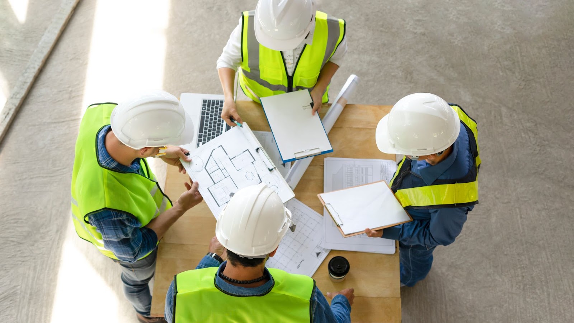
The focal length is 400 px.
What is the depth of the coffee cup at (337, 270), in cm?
182.7
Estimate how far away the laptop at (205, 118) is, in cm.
223.2
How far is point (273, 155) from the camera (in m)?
2.152
